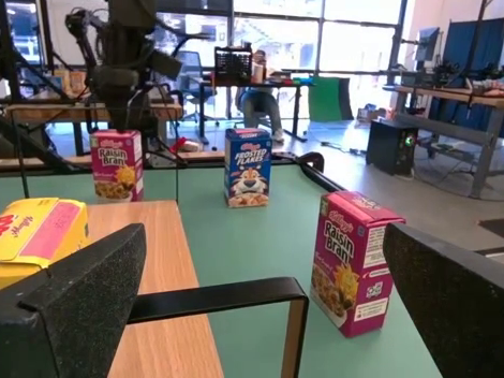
Relative to the end effector, the yellow box seen at column 35, row 233 falls on the left.
Ignoring sideways offset, the yellow box seen at column 35, row 233 is ahead of the fingertips along the approach axis by 4.1 cm.
